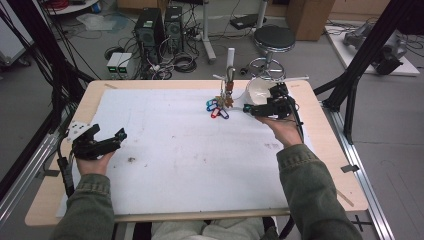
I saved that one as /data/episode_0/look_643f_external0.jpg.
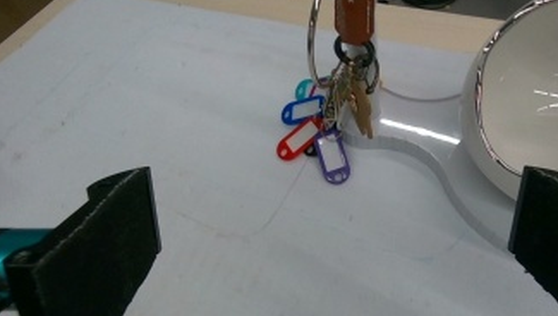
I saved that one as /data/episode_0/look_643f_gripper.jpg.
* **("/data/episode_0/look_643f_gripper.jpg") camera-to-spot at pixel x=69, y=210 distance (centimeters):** 34
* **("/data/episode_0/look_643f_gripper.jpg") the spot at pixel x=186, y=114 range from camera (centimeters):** 38
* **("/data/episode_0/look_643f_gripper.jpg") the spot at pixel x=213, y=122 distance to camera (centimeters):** 36
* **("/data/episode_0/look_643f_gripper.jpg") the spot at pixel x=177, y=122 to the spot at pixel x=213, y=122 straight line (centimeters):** 4
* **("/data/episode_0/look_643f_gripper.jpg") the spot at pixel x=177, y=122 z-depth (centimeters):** 37
